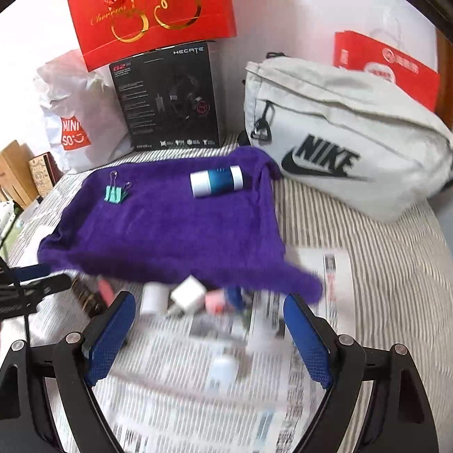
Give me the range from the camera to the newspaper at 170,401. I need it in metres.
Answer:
0.155 m
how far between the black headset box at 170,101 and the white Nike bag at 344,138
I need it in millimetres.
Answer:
325 mm
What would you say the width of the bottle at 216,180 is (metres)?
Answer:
0.039 m
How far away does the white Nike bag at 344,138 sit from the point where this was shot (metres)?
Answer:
0.225 m
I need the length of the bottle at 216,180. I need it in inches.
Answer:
3.1 in
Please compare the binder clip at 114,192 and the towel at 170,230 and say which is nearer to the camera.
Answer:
the towel
